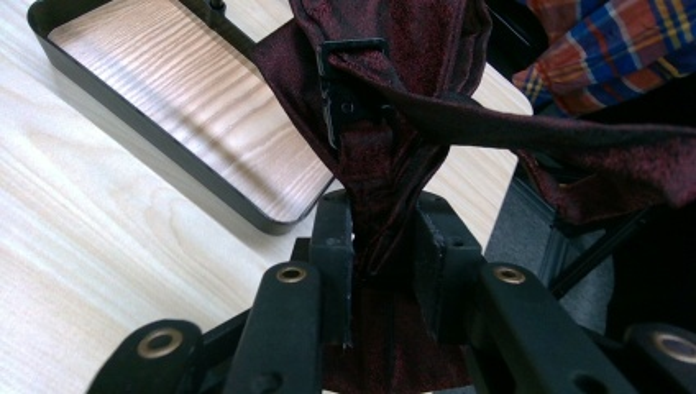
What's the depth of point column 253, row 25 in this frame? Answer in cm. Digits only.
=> 29.9
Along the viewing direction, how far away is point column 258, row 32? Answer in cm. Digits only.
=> 29.8
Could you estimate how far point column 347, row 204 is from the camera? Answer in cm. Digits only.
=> 9.7
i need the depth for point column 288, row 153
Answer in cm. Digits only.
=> 25.8
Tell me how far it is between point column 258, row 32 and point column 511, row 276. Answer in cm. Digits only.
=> 29.4
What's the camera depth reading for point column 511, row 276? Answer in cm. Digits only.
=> 7.1
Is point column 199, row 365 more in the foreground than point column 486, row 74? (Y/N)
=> Y
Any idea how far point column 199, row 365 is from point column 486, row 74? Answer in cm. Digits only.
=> 42.2
